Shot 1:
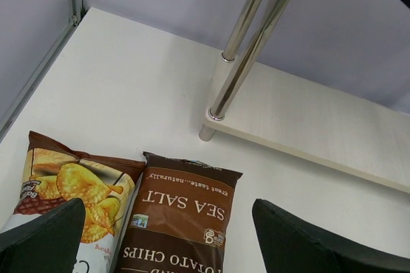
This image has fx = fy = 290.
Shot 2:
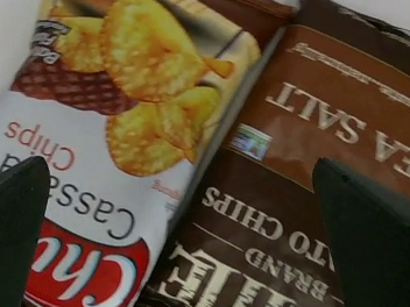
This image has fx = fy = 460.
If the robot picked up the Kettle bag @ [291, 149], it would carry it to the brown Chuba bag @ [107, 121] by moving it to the left in the frame.
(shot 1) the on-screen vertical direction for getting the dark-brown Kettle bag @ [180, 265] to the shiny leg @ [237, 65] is up
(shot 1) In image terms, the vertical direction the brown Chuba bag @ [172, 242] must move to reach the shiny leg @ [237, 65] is up.
